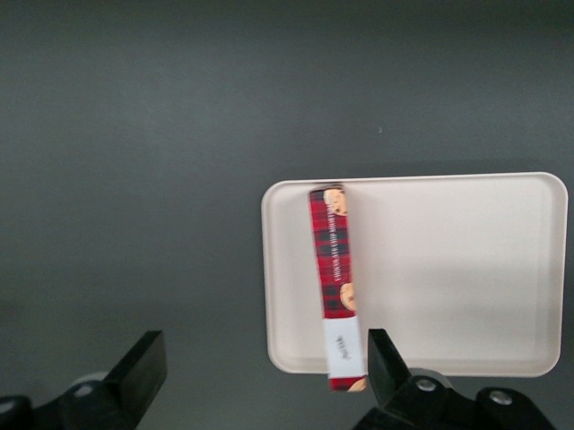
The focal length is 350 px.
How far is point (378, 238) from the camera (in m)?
0.439
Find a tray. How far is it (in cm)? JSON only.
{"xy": [458, 269], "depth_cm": 43.3}
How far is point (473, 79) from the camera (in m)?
0.409
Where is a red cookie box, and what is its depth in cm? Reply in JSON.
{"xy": [336, 285], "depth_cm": 37.6}
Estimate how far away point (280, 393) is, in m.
0.477
